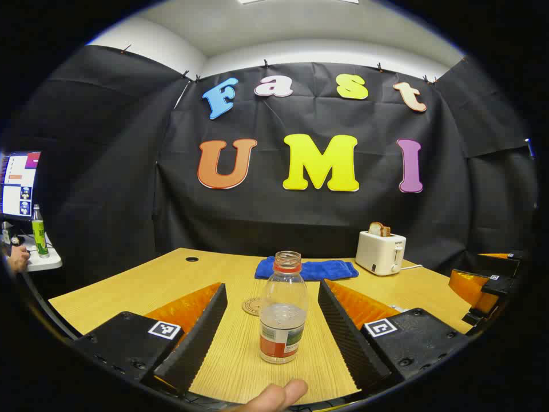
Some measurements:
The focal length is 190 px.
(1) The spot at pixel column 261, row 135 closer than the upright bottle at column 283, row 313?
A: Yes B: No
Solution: B
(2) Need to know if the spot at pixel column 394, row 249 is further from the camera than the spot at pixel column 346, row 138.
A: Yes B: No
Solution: B
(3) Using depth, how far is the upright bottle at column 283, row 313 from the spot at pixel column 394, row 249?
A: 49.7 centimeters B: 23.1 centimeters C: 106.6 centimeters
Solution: A
